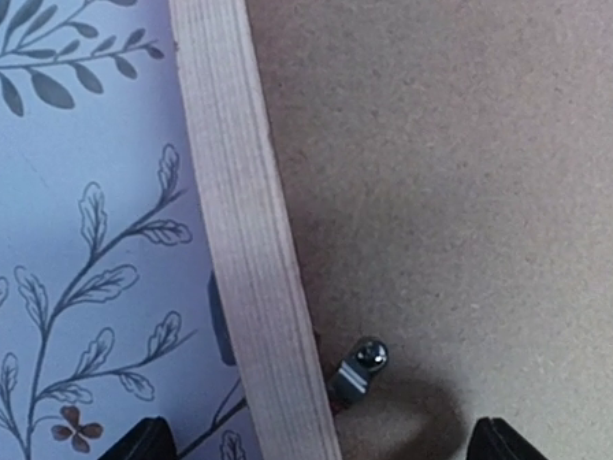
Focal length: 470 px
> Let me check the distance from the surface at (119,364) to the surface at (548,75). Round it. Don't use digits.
thirteen centimetres
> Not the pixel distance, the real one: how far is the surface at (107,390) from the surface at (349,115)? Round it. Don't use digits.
eight centimetres
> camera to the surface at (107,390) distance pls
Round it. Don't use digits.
ten centimetres
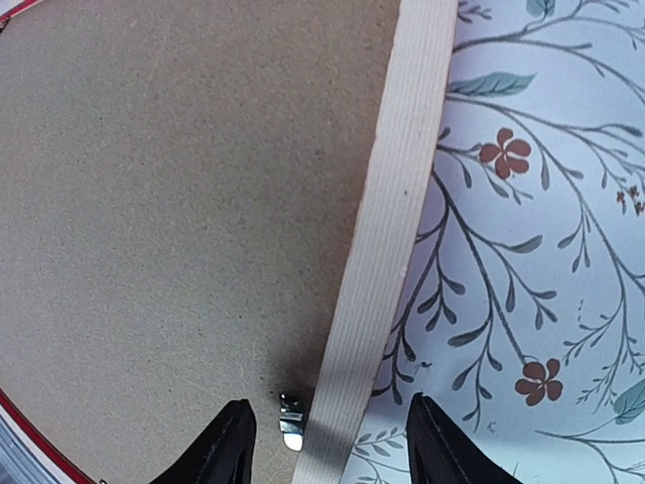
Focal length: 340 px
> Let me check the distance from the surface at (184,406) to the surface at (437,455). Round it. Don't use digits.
eleven centimetres
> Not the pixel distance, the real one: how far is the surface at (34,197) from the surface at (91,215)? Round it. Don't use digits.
six centimetres
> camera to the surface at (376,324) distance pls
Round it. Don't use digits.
nine centimetres
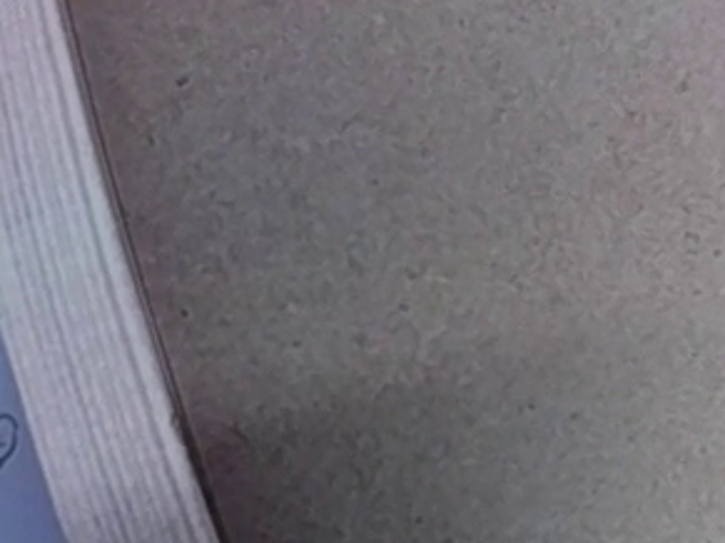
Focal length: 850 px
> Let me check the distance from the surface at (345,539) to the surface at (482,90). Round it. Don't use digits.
six centimetres
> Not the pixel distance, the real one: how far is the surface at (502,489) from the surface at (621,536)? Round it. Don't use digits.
two centimetres
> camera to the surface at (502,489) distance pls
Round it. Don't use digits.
eleven centimetres
